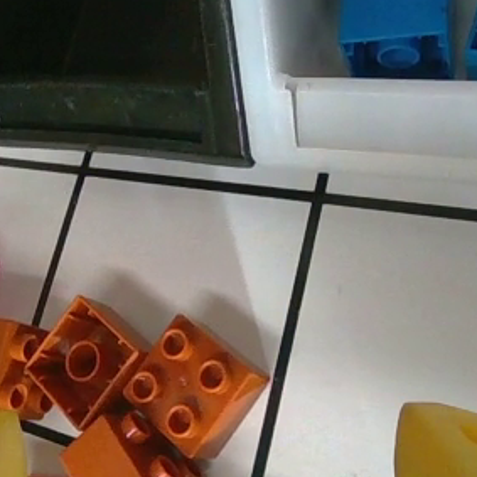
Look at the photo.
> If you index the photo as a matrix with rows counted from the top, does the blue brick located at 391,34 sit in an earlier row than the orange lego located at 194,385?
(A) yes (B) no
A
> Would pushing the orange lego located at 194,385 to the left, as seen from the camera, move it toward the blue brick located at 391,34?
(A) yes (B) no
B
> Which side of the blue brick located at 391,34 is the inner side, facing the orange lego located at 194,385, in the image, right or left?
(A) right (B) left
B
